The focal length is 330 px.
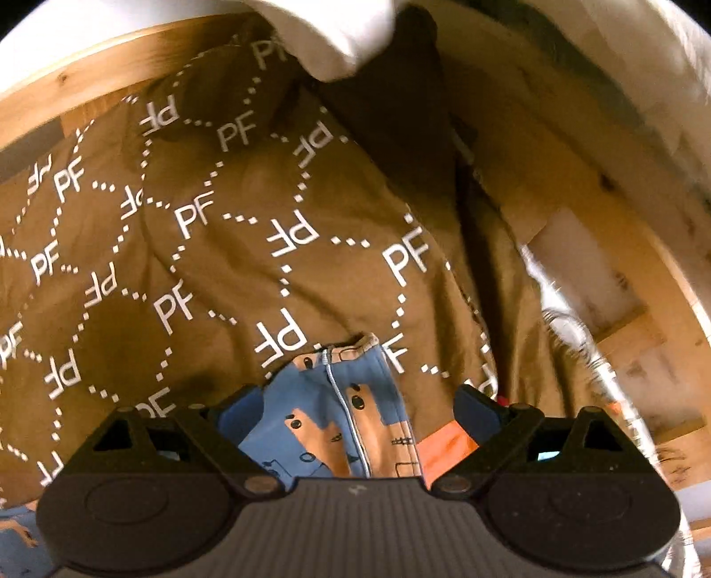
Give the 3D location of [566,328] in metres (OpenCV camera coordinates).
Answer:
(0.213, 0.021, 0.288)

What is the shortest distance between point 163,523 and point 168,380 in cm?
15.6

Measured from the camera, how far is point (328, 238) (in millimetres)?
205

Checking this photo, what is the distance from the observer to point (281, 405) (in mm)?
198

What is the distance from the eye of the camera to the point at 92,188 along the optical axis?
190 mm

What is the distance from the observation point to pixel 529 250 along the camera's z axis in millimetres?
348

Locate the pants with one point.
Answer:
(341, 418)

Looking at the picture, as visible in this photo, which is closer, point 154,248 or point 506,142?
point 154,248

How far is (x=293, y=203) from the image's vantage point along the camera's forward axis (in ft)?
0.690

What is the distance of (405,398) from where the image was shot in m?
0.216

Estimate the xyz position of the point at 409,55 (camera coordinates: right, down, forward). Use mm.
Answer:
(43, -214, 215)

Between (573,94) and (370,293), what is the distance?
284mm

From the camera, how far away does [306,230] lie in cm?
20.7

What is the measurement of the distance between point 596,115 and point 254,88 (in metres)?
0.305

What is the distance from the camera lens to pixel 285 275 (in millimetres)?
194

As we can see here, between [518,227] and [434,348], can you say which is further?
[518,227]

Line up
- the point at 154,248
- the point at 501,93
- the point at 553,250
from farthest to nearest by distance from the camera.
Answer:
1. the point at 553,250
2. the point at 501,93
3. the point at 154,248

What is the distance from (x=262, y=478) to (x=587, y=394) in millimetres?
281
